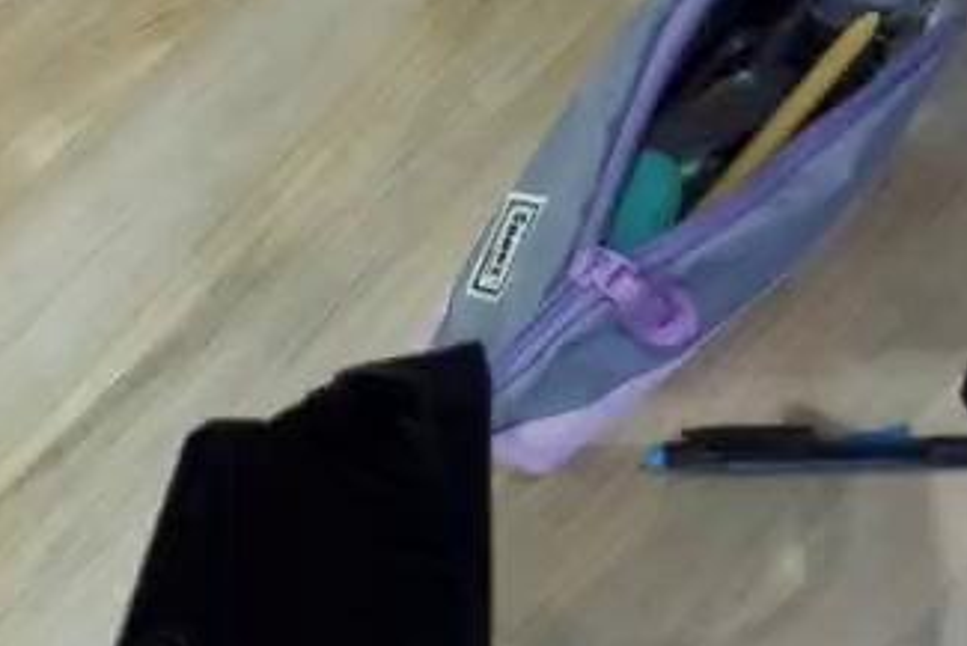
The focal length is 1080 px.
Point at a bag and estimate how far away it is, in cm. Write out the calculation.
Pixel: (605, 281)
Opposite edges: (580, 92), (790, 268)
Size in the image = √((790 - 580)² + (268 - 92)²) = 274 px
Physical size ≈ 8.7 cm
Distance from the camera = focal length × physical size / size in the image = 1080 × 8.7 / 274 = 34.3 cm
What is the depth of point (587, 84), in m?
0.357
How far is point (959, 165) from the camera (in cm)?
41.6
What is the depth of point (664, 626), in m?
0.392
